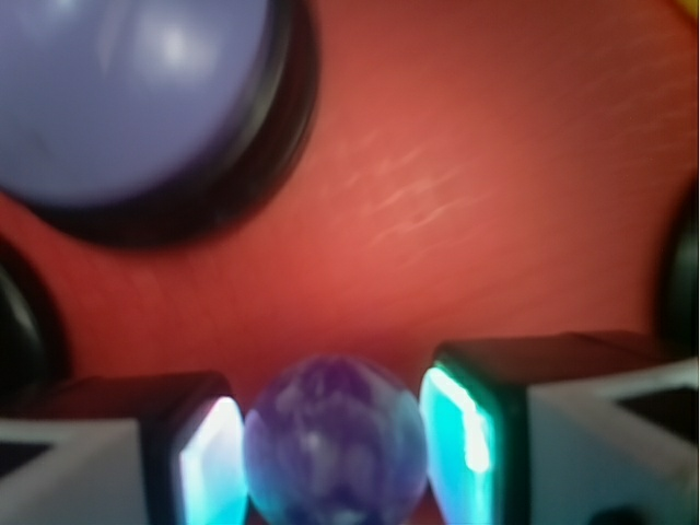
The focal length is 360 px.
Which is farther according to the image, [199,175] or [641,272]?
[641,272]

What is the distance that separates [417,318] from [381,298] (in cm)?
1.1

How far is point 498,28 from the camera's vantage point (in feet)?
0.30

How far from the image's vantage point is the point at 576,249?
9.5 centimetres

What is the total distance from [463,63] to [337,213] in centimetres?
5.1

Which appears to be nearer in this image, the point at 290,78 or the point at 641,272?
the point at 290,78

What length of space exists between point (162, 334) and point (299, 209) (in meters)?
0.05

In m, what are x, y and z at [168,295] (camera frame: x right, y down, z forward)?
(-0.042, 0.007, 0.092)

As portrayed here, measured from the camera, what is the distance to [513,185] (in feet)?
0.31

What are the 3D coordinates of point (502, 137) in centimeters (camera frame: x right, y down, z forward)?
(4.4, -3.4, 9.2)

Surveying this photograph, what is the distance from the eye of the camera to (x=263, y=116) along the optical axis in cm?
6.8

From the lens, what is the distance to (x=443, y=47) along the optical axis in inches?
3.55

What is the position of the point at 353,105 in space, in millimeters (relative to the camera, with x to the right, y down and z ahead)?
(5, -41, 90)

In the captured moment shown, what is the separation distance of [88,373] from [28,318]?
0.02 m

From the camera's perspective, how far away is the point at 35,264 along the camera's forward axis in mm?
90

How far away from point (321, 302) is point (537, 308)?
59mm

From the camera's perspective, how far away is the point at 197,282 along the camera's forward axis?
0.302ft

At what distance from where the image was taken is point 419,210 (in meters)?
0.09

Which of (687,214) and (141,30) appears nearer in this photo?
(141,30)

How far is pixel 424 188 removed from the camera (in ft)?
0.30
